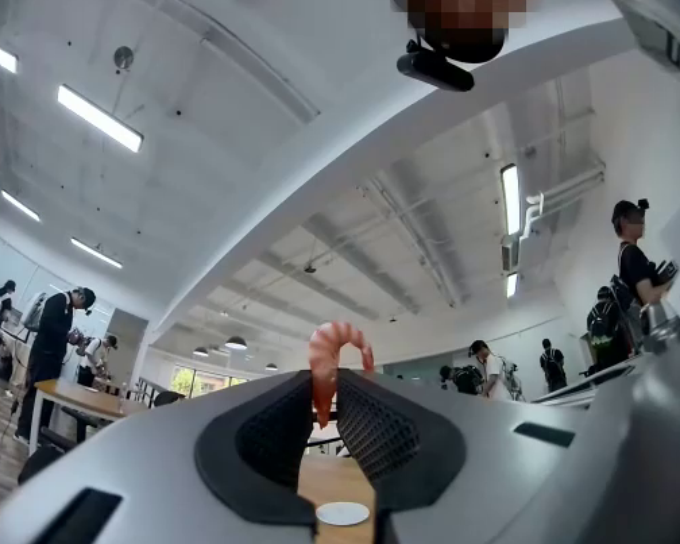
Depth estimate for point (478, 242), please.
(A) 3.50 meters (B) 2.14 meters
=> A
What is the distance between point (456, 177) and point (478, 242), measured point to point?
(A) 0.85 meters (B) 1.67 meters (C) 3.27 meters (D) 0.43 meters
=> B
If I'm looking through this camera, how far away is point (433, 195)?
(A) 1.90 meters (B) 3.73 meters (C) 2.66 meters (D) 1.36 meters
=> C
Give me the depth of point (402, 251).
(A) 3.95 meters (B) 2.51 meters
=> A
Along the viewing direction, how far away is point (166, 273)?
(A) 7.89 meters (B) 4.10 meters (C) 2.13 meters
=> B
Along the camera's depth axis, how much farther is point (483, 219) than point (294, 132)?
(A) 0.96 meters (B) 0.59 meters
=> A
How far does point (456, 177) lie from the point of view of this shot?
(A) 0.56 meters (B) 5.02 meters (C) 1.16 meters (D) 2.42 meters
=> D
